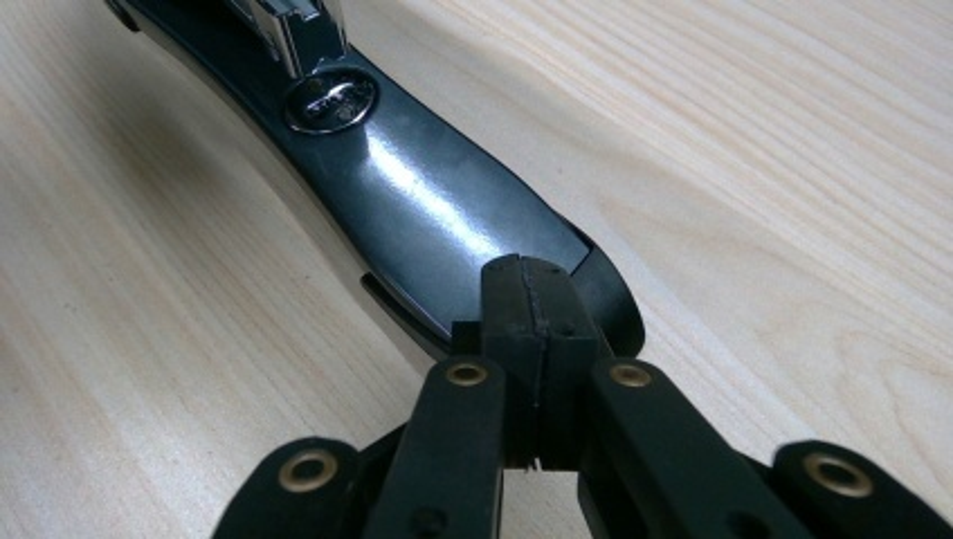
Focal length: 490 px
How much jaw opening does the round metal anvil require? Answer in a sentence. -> I'd say 2.5 cm.
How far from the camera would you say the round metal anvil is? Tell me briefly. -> Close to 13.7 cm.
